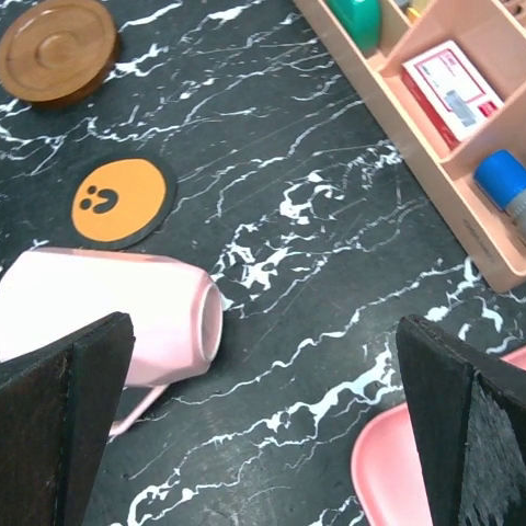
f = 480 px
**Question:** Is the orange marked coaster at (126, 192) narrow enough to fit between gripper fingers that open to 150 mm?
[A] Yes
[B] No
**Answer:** A

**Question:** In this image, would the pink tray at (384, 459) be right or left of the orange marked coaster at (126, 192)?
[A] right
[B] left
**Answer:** A

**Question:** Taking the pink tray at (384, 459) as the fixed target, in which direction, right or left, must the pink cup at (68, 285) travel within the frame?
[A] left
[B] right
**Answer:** B

